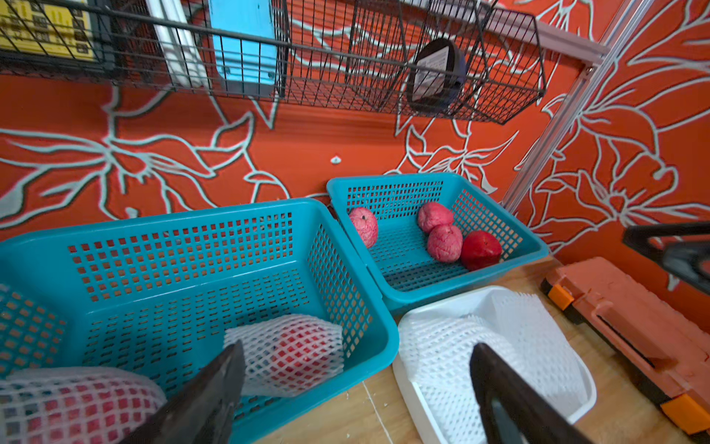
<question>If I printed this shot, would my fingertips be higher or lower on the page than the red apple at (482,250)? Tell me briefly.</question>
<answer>The fingertips are lower in the shot.</answer>
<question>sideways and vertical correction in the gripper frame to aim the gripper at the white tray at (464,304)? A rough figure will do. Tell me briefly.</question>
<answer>You'd move 16 centimetres to the right and 20 centimetres down.</answer>
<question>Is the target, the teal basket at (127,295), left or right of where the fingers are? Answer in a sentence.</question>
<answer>The side of the gripper that the teal basket at (127,295) is on is the left.</answer>
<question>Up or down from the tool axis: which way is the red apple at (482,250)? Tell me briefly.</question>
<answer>You'd move down.</answer>
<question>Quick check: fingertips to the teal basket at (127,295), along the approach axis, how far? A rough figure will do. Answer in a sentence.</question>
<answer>In the pointing direction, the distance still to close between the jaws and the teal basket at (127,295) is 18 centimetres.</answer>
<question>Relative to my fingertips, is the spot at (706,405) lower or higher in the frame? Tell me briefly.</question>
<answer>In the frame, the spot at (706,405) appears lower than the fingertips.</answer>
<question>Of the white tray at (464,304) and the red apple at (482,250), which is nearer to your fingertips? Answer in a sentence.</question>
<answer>Comparing distances from the fingertips to the white tray at (464,304) and to the red apple at (482,250), the shorter one belongs to the white tray.</answer>
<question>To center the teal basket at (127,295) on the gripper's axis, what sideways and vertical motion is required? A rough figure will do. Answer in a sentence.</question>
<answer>It's 30 centimetres to the left and 15 centimetres down in the gripper's frame.</answer>
